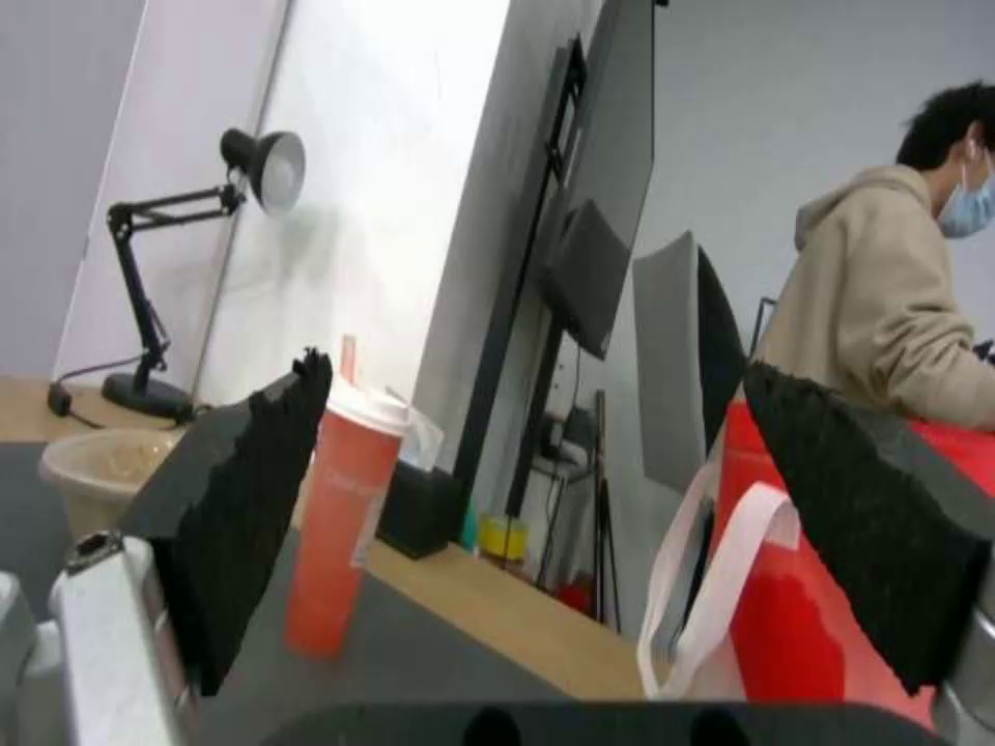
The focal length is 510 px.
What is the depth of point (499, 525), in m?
1.136
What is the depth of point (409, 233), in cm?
98.1
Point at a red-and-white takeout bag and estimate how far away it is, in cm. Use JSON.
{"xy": [789, 581], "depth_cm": 24.9}
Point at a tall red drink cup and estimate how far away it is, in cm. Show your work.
Pixel: (337, 517)
Opposite edges: (304, 507), (375, 529)
Apparent span = sqrt((375 - 304)**2 + (529 - 507)**2) = 74 px
Actual span ~ 6.6 cm
Depth = focal length * actual span / apparent span = 510 * 6.6 / 74 = 45.5 cm
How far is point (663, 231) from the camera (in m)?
2.788
